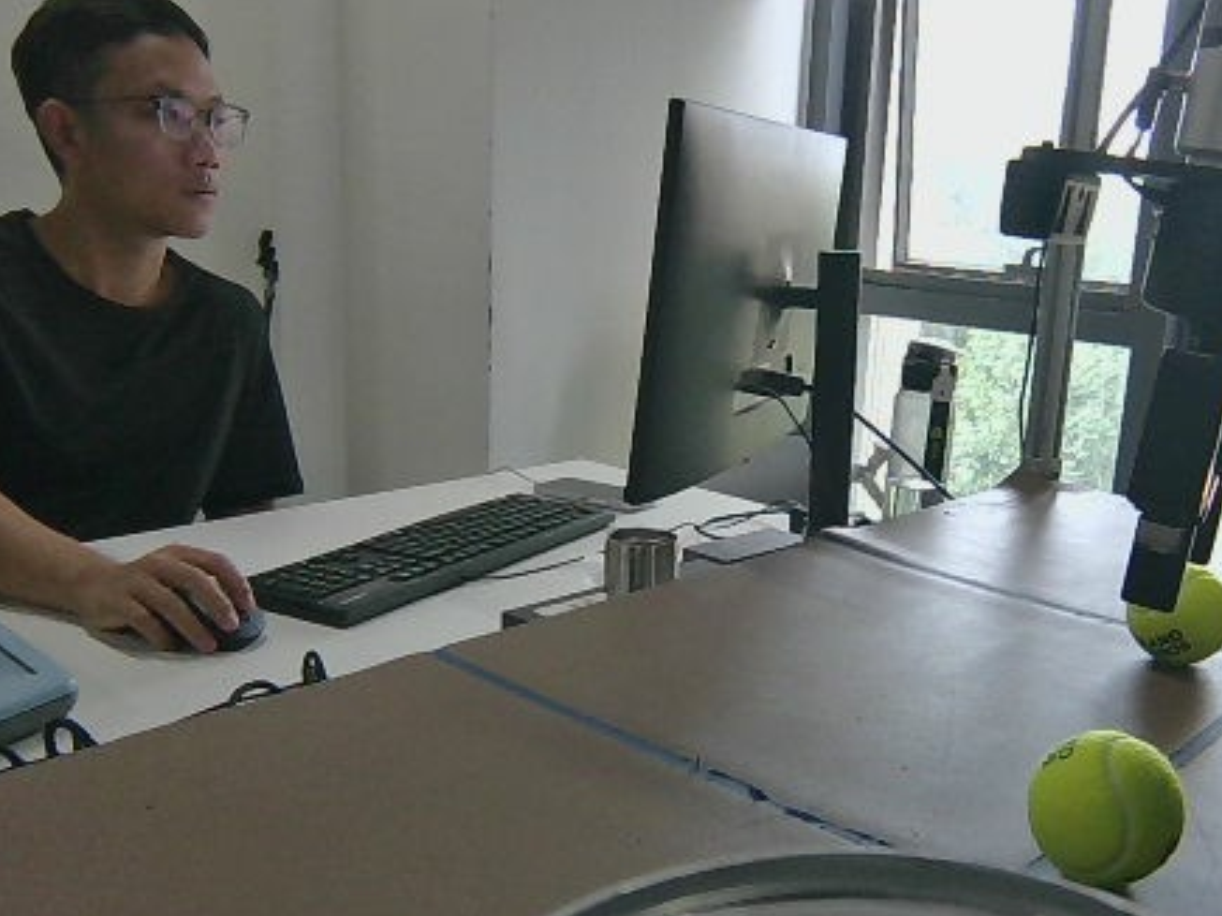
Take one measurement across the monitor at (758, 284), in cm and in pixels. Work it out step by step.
Actual size ≈ 31.7 cm
Opposite edges: (737, 467), (777, 121)
Apparent size = √((777 - 737)² + (467 - 121)²) = 348 px
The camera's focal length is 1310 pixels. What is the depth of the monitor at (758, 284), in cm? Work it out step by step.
Depth = focal length · actual size / apparent size = 1310 · 31.7 / 348 = 119.3 cm
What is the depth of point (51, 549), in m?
1.120
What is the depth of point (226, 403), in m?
1.517
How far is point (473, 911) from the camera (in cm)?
52.9
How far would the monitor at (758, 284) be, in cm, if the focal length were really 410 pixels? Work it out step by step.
Depth = focal length · actual size / apparent size = 410 · 31.7 / 348 = 37.3 cm
